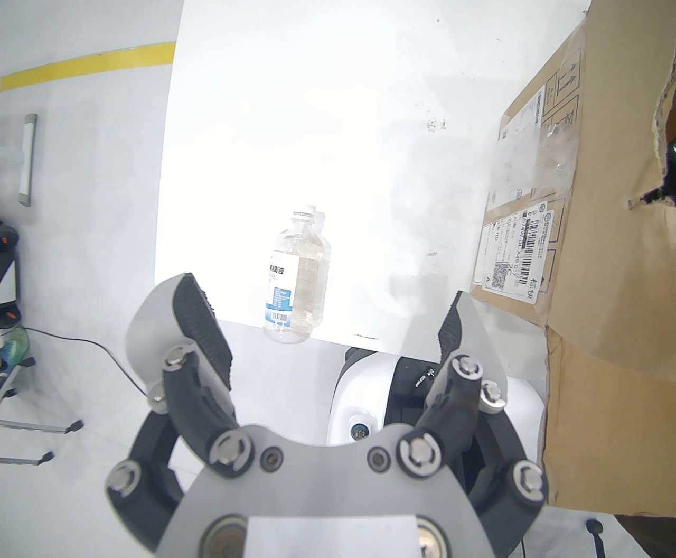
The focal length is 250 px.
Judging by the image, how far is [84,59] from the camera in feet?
3.465

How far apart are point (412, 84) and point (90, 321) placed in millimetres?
1633

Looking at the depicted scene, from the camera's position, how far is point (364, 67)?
1.080ft

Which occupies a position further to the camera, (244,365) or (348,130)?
(244,365)

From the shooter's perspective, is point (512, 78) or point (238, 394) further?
point (238, 394)

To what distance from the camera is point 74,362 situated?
1242 mm

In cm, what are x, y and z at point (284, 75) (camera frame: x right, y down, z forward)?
(-6.3, -29.3, 34.8)

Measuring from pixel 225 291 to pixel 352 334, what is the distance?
0.209m

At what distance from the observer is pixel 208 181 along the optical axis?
0.384m

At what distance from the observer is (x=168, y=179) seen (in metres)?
0.396

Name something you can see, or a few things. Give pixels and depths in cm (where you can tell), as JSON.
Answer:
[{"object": "clear bottle", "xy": [296, 280]}, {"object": "box", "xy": [528, 211], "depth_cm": 21.7}, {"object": "table", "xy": [317, 105], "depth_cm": 34.5}]

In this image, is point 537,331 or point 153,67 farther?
point 153,67

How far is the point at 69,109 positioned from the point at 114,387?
1381 millimetres

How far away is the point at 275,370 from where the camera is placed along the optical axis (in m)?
1.028

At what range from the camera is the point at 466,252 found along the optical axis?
332 mm

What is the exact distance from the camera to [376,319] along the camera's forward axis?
0.362 metres

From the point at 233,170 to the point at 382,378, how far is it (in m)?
0.588

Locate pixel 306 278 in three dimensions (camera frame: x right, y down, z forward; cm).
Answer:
(-2.9, -0.3, 32.3)
